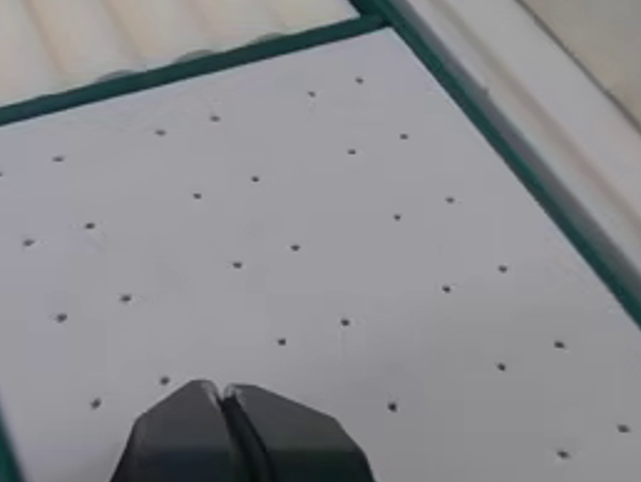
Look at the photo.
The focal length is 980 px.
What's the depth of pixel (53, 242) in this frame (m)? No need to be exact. 0.14
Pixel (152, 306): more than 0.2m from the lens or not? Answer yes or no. no
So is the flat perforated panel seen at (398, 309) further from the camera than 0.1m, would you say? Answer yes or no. yes
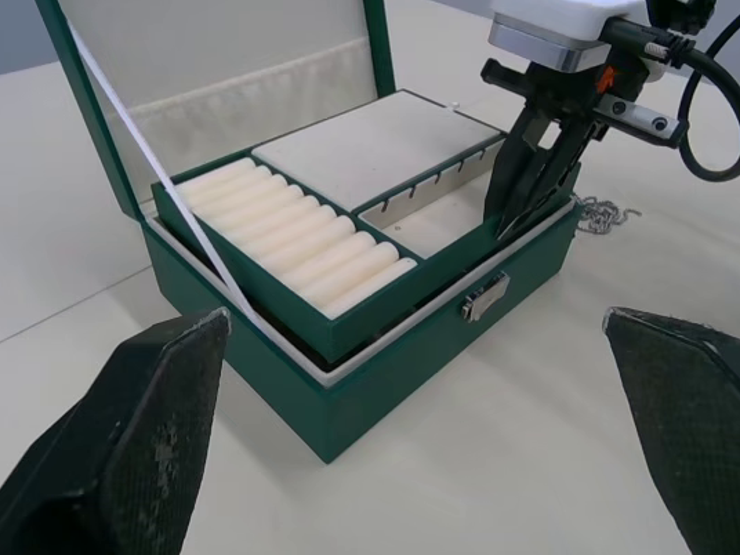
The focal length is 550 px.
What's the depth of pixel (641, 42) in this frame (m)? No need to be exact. 0.21
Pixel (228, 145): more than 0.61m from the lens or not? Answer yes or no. no
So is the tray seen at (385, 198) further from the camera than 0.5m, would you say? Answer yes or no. no
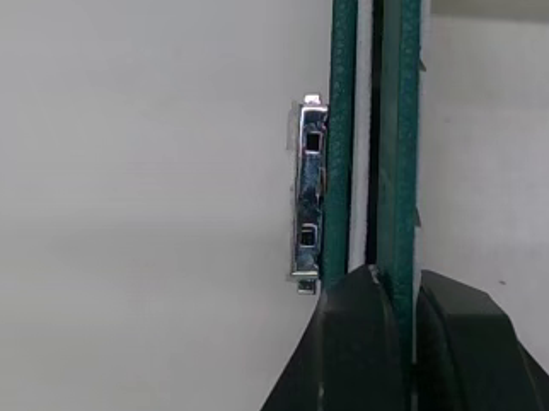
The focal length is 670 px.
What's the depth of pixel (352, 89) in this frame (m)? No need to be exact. 0.10
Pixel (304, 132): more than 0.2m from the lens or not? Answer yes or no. no
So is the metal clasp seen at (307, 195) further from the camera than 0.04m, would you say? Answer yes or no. yes
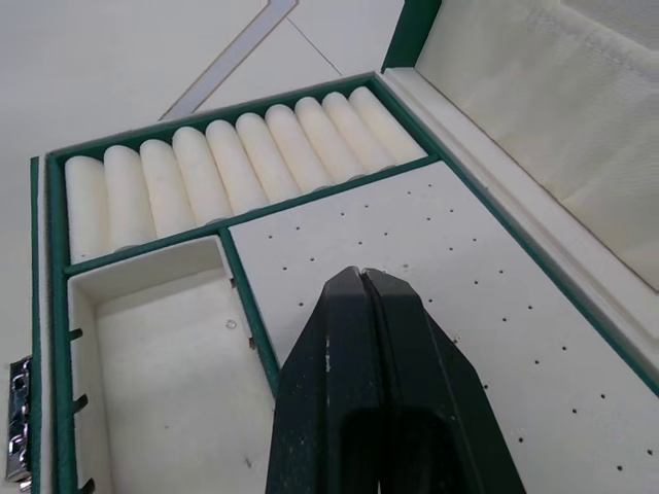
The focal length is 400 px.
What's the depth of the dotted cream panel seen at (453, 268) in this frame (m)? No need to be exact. 0.13
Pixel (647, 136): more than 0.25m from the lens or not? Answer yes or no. no
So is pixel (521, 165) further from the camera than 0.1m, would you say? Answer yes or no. yes
